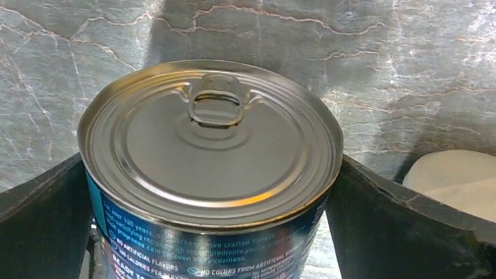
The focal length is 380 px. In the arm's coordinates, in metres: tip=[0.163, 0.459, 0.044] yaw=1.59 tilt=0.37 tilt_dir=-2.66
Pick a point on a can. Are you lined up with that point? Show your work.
Can: pixel (212, 157)
Going straight down, the gripper lands at: (209, 162)
Gap right in the picture ~ 0.006 m
Gap up in the picture ~ 0.024 m
Picture right, in the arm's axes = (cos(yaw), sin(yaw)) = (cos(1.59), sin(1.59)) = (-0.019, 1.000)
Picture up, in the arm's axes = (-sin(yaw), cos(yaw)) = (-1.000, -0.019)
Move = gap right * picture right + gap up * picture up = 0.006 * (-0.019, 1.000) + 0.024 * (-1.000, -0.019) = (-0.024, 0.006) m
New position = tip + move = (0.163, 0.459) + (-0.024, 0.006) = (0.139, 0.465) m
Length of the move = sqrt((-0.024)**2 + 0.006**2) = 0.025 m
Lined up (within 0.02 m)? 0.025 >= 0.02, so no
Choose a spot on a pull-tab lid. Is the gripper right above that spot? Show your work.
Pull-tab lid: pixel (197, 144)
Going straight down, the gripper lands at: (209, 162)
Gap right in the picture ~ 0.001 m
Gap up in the picture ~ 0.025 m
Picture right, in the arm's axes = (cos(yaw), sin(yaw)) = (cos(1.59), sin(1.59)) = (-0.019, 1.000)
Picture up, in the arm's axes = (-sin(yaw), cos(yaw)) = (-1.000, -0.019)
Move = gap right * picture right + gap up * picture up = 0.001 * (-0.019, 1.000) + 0.025 * (-1.000, -0.019) = (-0.025, 0.001) m
New position = tip + move = (0.163, 0.459) + (-0.025, 0.001) = (0.138, 0.460) m
Length of the move = sqrt((-0.025)**2 + 0.001**2) = 0.025 m
Lined up (within 0.02 m)? 0.025 >= 0.02, so no
